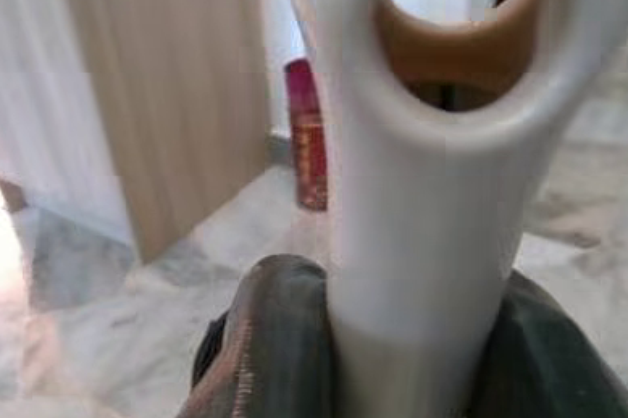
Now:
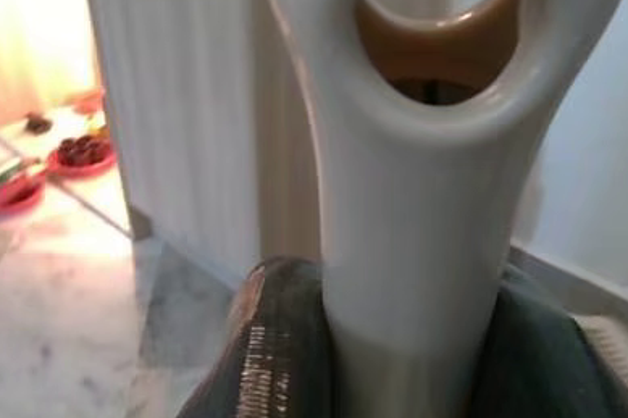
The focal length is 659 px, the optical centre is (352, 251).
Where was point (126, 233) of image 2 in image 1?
[2, 207]
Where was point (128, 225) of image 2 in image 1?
[2, 200]
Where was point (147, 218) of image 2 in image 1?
[19, 190]
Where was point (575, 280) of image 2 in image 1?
hidden
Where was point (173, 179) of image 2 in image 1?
[31, 142]
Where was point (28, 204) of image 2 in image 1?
out of view
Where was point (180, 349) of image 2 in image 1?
[67, 293]
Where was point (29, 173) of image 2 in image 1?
out of view
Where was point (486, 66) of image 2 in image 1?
on the gripper
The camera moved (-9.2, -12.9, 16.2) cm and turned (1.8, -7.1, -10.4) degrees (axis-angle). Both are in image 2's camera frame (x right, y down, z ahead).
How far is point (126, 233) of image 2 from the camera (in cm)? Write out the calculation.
Same point in image 1: (2, 207)
Lens distortion: small
With the camera's turn undone = (2, 207) rotated by (-1.8, 7.1, 10.4) degrees = (112, 178)
Shift in y = 178 - 233 = -55 px
Pixels from centre = 178 - 251 = -73 px
Depth = (focal length * move down - pixels from centre * move ahead) / shift = (659 * (-12.9) - (-73) * 16.2) / (-55) = (-8501.1 - (-1182.6)) / (-55) = -7318.5 / (-55) = 133.1 cm
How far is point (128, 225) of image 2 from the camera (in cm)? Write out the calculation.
Same point in image 1: (2, 200)
Lens distortion: small
With the camera's turn undone = (2, 200) rotated by (-1.8, 7.1, 10.4) degrees = (113, 171)
Shift in y = 171 - 225 = -54 px
Pixels from centre = 171 - 251 = -80 px
Depth = (focal length * move down - pixels from centre * move ahead) / shift = (659 * (-12.9) - (-80) * 16.2) / (-54) = (-8501.1 - (-1296)) / (-54) = -7205.1 / (-54) = 133.4 cm
